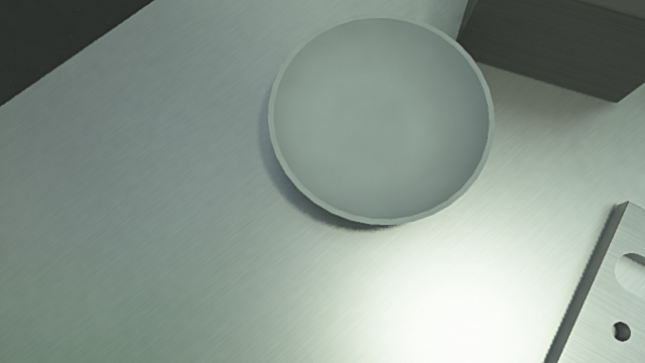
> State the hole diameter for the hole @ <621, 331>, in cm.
about 1.0cm
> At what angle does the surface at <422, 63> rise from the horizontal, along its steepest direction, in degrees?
about 45 degrees
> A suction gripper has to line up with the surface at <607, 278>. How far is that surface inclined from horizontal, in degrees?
about 0 degrees
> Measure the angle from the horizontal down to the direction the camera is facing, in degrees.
about 75 degrees
